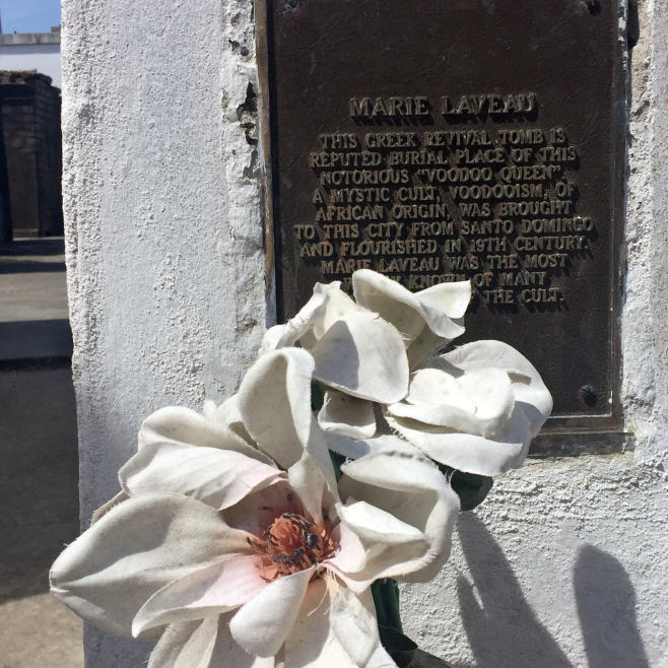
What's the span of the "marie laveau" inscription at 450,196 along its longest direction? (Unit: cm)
22cm
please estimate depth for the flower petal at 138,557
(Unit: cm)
83cm
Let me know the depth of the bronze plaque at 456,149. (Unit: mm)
1135mm
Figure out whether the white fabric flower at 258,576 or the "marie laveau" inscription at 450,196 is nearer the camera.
The white fabric flower
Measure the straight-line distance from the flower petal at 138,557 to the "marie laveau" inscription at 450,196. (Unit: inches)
17in
